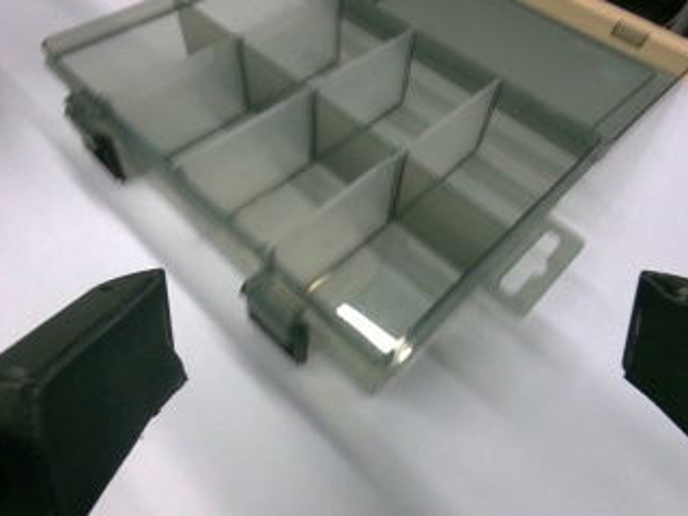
1. From the camera's point of view, which is nearer: point (x=67, y=299) or point (x=164, y=63)? Answer in a sentence.
That's point (x=67, y=299).
2. Find the depth of point (x=164, y=93). Answer in a sentence.
The camera is 197 mm from point (x=164, y=93).
3. How far from the camera would you say point (x=336, y=284) is? Tell me briefly.
Maybe 184 mm.
4. how much further back is point (x=370, y=226) compared to point (x=392, y=364)
Answer in a sentence.
I'd say 57 mm.
5. For this image, determine the depth of point (x=175, y=435). Tell me briefly.
153 mm or so.
